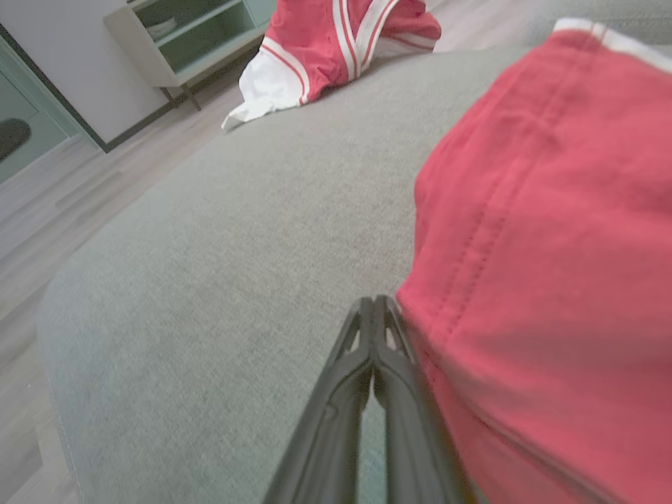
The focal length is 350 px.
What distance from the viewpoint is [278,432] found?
0.137 metres

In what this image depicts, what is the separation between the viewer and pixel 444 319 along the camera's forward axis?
0.266 ft

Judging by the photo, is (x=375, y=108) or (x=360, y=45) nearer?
(x=375, y=108)

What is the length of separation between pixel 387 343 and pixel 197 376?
135mm

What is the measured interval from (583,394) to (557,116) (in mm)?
76

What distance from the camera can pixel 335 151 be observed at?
0.266 metres

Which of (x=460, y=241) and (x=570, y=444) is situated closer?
(x=570, y=444)

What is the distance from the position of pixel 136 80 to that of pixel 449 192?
2446mm

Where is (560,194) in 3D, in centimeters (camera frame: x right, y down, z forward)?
(5.3, -1.4, 7.8)

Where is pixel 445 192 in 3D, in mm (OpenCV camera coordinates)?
(29, -16, 91)

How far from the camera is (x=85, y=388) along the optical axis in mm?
222

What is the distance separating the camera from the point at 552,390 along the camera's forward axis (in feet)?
0.219

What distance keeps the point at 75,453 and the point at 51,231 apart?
1782mm

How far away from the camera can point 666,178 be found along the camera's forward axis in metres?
0.074

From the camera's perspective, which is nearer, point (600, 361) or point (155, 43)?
point (600, 361)

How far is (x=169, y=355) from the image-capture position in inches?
7.84

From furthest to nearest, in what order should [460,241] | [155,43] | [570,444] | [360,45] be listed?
[155,43] → [360,45] → [460,241] → [570,444]

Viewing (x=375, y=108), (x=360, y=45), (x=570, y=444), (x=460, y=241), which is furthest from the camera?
(x=360, y=45)

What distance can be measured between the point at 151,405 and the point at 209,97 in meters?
2.225

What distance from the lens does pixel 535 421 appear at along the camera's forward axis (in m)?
0.065

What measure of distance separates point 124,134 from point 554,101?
2.441 m

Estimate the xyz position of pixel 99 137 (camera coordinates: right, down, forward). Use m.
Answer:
(-1.287, -0.622, 2.033)

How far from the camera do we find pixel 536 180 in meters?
0.082
